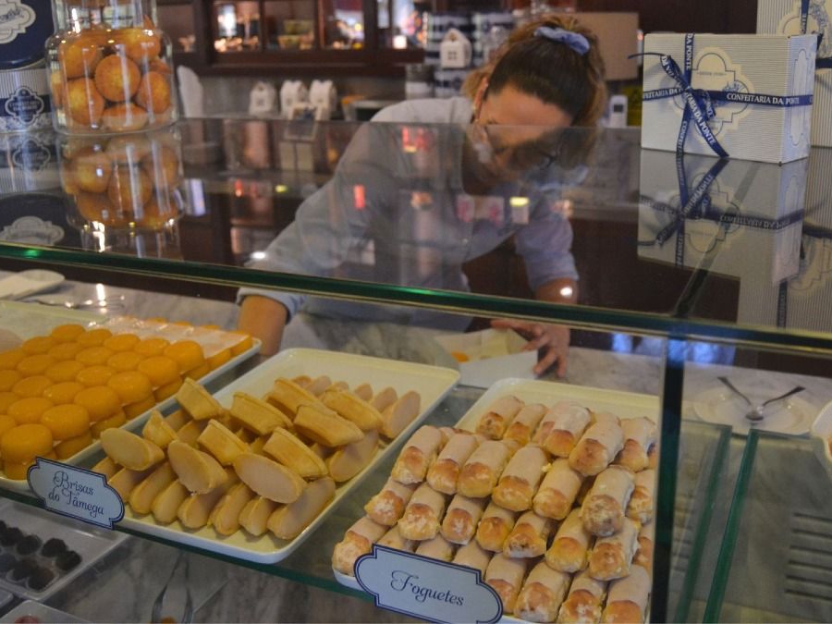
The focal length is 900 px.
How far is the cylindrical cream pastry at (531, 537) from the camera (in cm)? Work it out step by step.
Edges: (533, 511), (510, 557)
Physical size ≈ 4.1 cm
Size in pixels = √((533 - 510)² + (557 - 511)²) = 51 px
Depth = focal length × physical size / size in pixels = 900 × 4.1 / 51 = 72.4 cm
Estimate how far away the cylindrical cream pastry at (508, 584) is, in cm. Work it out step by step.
Edges: (523, 560), (505, 613)
Physical size ≈ 4.5 cm
Size in pixels = √((523 - 505)² + (613 - 560)²) = 56 px
Depth = focal length × physical size / size in pixels = 900 × 4.5 / 56 = 72.3 cm
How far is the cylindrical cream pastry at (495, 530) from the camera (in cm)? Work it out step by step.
Edges: (504, 509), (484, 549)
Physical size ≈ 3.7 cm
Size in pixels = √((504 - 484)² + (549 - 509)²) = 45 px
Depth = focal length × physical size / size in pixels = 900 × 3.7 / 45 = 74.0 cm
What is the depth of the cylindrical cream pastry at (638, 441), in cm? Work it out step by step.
Edges: (640, 417), (632, 471)
Physical size ≈ 5.1 cm
Size in pixels = √((640 - 632)² + (471 - 417)²) = 55 px
Depth = focal length × physical size / size in pixels = 900 × 5.1 / 55 = 83.5 cm
